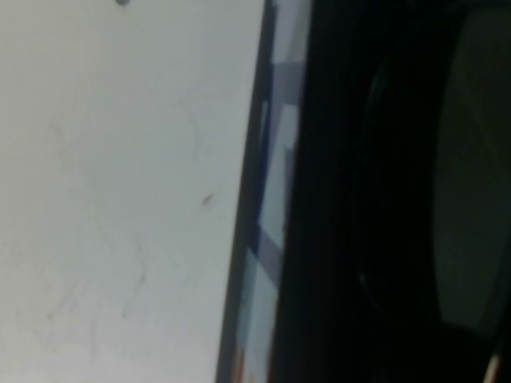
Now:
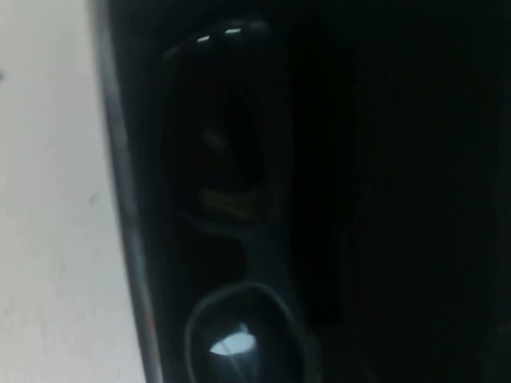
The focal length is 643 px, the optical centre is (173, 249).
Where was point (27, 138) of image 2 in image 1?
[139, 81]
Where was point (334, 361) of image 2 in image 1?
on the gripper
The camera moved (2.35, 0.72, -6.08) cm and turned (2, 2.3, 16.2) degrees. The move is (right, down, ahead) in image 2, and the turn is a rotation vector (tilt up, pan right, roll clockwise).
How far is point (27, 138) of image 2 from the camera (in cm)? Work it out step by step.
Same point in image 1: (139, 81)
Lens distortion: small
Without the rotation = (139, 81) rotated by (-2, -2.3, -16.2) degrees = (71, 123)
Shift in x = 71 − 27 = 44 px
Pixels from centre = 71 − 173 = -102 px
Depth = (focal length × move right − pixels from centre × move ahead) / shift = (643 × 2.35 − (-102) × (-6.08)) / 44 = (1511.05 − 620.16) / 44 = 890.89 / 44 = 20.2 cm
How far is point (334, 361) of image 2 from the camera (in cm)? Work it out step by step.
Same point in image 1: it moves with the camera, so can't triangulate
Depth by eye ≈ 10.0 cm
